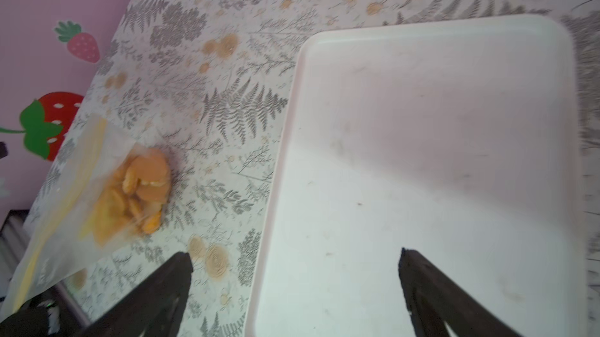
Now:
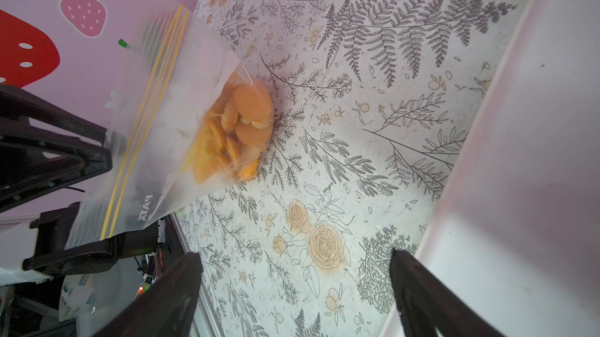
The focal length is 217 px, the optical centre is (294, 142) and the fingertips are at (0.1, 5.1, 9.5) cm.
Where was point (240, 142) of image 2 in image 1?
[142, 200]
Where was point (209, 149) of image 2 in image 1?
[111, 213]
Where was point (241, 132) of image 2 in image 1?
[142, 192]
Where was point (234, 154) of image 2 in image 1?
[136, 211]
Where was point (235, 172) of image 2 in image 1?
[139, 227]
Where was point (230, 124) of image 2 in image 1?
[131, 188]
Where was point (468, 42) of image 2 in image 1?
[274, 117]
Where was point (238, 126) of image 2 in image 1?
[138, 188]
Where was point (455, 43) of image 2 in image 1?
[269, 118]
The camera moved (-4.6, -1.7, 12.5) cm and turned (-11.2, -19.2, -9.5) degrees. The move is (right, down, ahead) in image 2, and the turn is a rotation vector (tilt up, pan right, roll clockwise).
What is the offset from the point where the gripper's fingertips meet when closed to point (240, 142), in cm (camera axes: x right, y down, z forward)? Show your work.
Match in image 1: (142, 200)
Lens distortion: small
Without the rotation = (142, 200) rotated by (11.2, 19.2, 9.5) degrees = (232, 135)
Parallax in x = 232 − 240 = -8 px, too small to triangulate
Depth by eye ≈ 24.4 cm
Right of the camera = (x − centre x) × depth / focal length = (240 − 294) × 24.4 / 217 = -6.1 cm
Down from the camera = (y − centre y) × depth / focal length = (142 − 142) × 24.4 / 217 = 0.0 cm
Offset = (right, down, depth) − fingertips = (-6.1, 0.0, 24.4) − (0.1, 5.1, 9.5) = (-6.2, -5.1, 14.9) cm
Would closing now pinch that exact spot? no
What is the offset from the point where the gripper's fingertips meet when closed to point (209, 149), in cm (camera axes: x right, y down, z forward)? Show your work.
Match in image 1: (111, 213)
Lens distortion: small, but non-square pixels can throw off triangulation
Depth by eye ≈ 22.4 cm
Right of the camera = (x − centre x) × depth / focal length = (209 − 294) × 22.4 / 217 = -8.8 cm
Down from the camera = (y − centre y) × depth / focal length = (149 − 142) × 22.4 / 217 = 0.7 cm
Offset = (right, down, depth) − fingertips = (-8.8, 0.7, 22.4) − (0.1, 5.1, 9.5) = (-8.9, -4.4, 12.9) cm
Would closing now pinch that exact spot? no
